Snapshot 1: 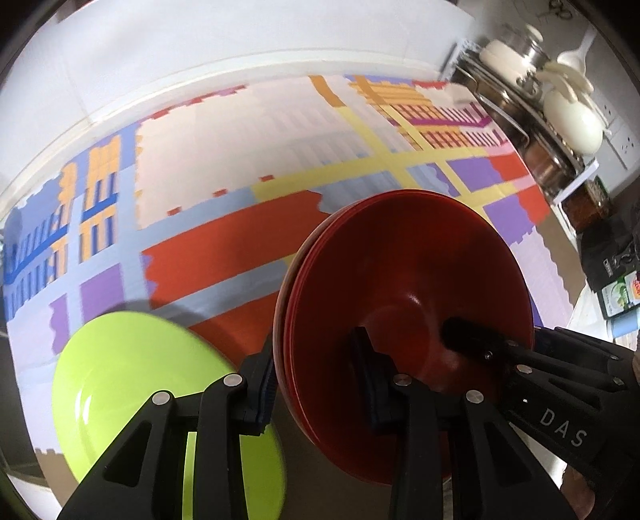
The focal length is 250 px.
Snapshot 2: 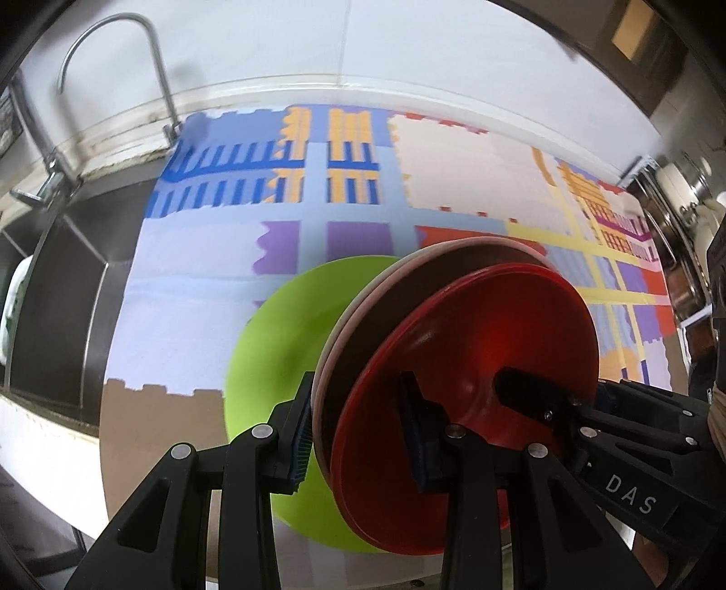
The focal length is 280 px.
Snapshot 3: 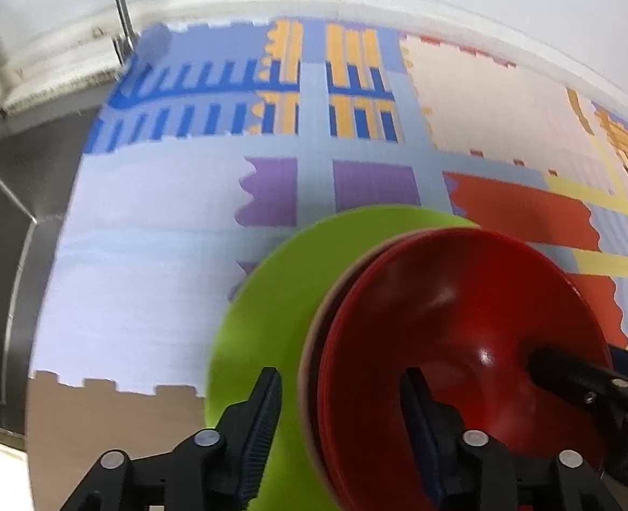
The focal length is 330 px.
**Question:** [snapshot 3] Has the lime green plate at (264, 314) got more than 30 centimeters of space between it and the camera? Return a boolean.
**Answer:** false

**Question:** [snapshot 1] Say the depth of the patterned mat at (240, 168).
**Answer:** Its depth is about 23 centimeters.

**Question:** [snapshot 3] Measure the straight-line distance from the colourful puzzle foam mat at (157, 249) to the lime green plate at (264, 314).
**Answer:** 9 centimeters or so.

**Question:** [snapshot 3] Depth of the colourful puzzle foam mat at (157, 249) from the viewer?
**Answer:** The depth is 20 centimeters.

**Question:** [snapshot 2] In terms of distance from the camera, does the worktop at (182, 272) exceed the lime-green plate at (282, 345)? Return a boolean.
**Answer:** true

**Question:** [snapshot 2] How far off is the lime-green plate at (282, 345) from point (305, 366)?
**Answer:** Best guess: 2 centimeters.

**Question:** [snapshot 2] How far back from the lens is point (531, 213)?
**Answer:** Roughly 32 centimeters from the viewpoint.

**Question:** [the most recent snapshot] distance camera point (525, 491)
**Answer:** Point (525, 491) sits about 5 centimeters away.

